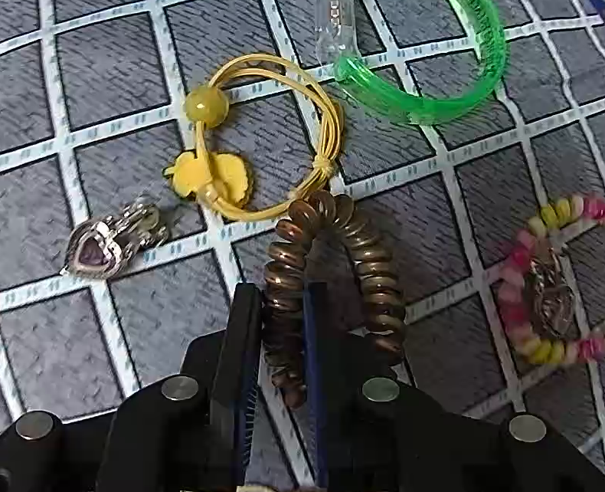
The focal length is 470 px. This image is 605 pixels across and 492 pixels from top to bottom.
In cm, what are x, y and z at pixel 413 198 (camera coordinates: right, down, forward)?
(3.6, -1.5, 15.1)

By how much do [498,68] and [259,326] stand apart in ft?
0.411

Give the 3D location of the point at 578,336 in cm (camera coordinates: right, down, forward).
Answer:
(10.7, 3.8, 16.0)

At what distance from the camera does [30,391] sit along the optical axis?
0.122m

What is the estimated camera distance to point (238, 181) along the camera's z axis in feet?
0.447

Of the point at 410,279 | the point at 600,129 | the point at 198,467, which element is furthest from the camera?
the point at 600,129

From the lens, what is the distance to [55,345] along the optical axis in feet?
0.411

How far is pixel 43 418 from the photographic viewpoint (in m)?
0.067

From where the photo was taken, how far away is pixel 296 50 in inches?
5.90

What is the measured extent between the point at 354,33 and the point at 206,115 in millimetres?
61

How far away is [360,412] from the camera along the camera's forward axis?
7.6 centimetres

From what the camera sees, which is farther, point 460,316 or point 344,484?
point 460,316

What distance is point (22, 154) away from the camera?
0.128 meters

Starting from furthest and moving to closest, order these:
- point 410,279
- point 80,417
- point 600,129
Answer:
point 600,129
point 410,279
point 80,417

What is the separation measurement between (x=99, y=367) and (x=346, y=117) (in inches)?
4.33

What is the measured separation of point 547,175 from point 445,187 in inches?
1.90

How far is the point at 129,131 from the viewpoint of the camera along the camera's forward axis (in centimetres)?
13.6

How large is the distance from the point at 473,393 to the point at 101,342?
0.120 metres

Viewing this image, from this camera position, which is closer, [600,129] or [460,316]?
[460,316]

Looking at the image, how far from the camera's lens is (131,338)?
13.0 cm

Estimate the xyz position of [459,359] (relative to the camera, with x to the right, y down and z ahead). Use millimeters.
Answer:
(52, 39, 149)

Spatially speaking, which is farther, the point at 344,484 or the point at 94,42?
the point at 94,42
